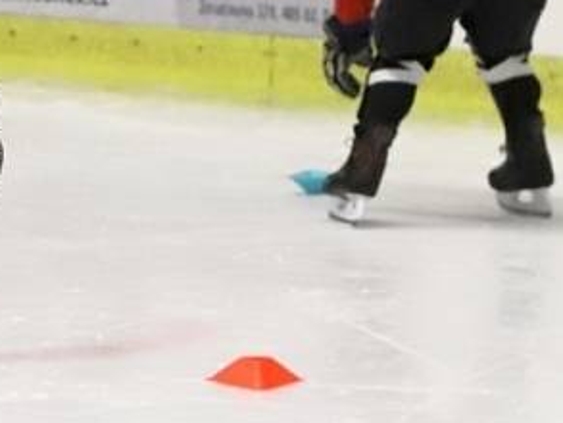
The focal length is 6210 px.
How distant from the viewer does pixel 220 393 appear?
1115cm

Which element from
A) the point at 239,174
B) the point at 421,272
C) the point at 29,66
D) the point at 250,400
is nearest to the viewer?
the point at 250,400

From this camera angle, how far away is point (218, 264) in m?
14.0

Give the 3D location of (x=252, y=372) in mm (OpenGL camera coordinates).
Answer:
(-53, -293, -11333)

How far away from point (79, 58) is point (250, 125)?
166cm

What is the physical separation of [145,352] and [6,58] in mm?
8499

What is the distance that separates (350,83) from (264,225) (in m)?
0.76

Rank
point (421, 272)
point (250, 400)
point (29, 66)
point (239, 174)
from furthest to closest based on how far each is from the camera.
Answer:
point (29, 66) → point (239, 174) → point (421, 272) → point (250, 400)

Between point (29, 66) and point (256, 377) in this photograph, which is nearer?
point (256, 377)

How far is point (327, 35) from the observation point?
15.7 metres

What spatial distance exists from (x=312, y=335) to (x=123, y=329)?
38cm

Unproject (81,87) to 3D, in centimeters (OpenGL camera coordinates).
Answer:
(-64, 40, -1992)

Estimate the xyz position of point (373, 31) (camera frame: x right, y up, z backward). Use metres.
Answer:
(0.23, 0.45, -15.45)

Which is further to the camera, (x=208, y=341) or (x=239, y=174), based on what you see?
(x=239, y=174)

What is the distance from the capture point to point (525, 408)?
11.0 metres

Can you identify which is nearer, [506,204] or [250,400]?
[250,400]

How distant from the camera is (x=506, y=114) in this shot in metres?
15.7

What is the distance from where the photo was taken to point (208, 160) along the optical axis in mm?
17182

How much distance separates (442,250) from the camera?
1449cm

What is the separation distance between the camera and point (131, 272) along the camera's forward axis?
540 inches

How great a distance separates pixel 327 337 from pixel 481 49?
133 inches

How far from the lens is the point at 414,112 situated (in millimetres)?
18740

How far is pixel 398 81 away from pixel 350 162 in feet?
0.88
